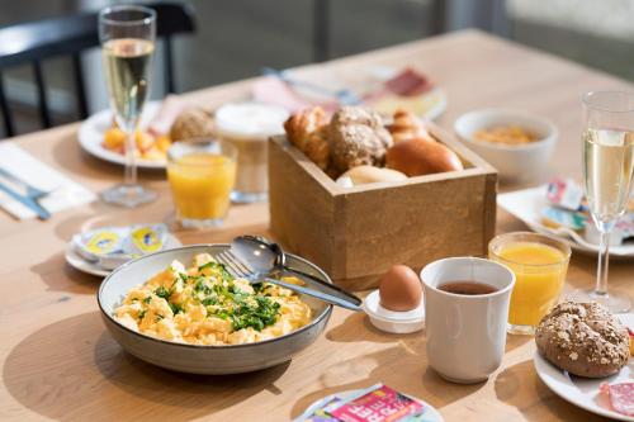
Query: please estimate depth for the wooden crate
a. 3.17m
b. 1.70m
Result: b.
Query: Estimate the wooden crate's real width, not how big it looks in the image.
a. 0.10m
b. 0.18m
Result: b.
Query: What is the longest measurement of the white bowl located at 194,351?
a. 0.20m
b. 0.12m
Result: a.
